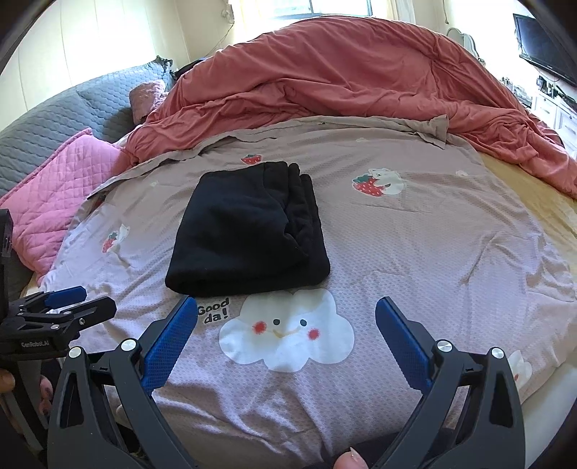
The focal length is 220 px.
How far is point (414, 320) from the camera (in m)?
0.191
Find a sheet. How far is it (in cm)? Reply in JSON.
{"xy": [401, 225], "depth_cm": 29.0}
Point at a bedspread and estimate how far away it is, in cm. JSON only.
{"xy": [329, 65], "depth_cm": 53.8}
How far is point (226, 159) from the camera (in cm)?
53.3
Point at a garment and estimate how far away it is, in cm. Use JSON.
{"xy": [249, 233], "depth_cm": 25.7}
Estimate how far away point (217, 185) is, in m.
0.344
